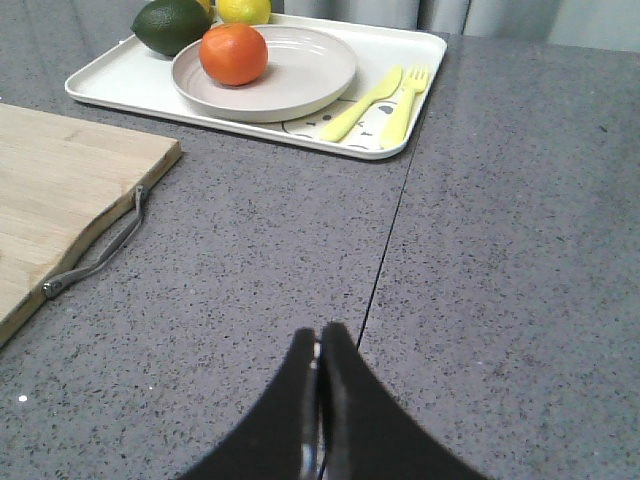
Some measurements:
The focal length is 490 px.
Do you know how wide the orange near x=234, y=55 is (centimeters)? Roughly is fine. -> The width of the orange near x=234, y=55 is 7 centimeters.
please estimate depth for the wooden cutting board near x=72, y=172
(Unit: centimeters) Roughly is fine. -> From the viewpoint of this photo, the wooden cutting board near x=72, y=172 is 42 centimeters away.
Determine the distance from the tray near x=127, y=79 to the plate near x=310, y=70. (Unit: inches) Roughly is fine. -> distance from the tray near x=127, y=79 to the plate near x=310, y=70 is roughly 8 inches
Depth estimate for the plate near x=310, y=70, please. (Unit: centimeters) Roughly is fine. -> The camera is separated from the plate near x=310, y=70 by 57 centimeters.
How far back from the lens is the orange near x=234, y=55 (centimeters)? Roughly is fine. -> The estimated depth of the orange near x=234, y=55 from the camera is 50 centimeters.
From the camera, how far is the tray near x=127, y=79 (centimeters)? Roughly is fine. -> The distance between the lens and the tray near x=127, y=79 is 56 centimeters.
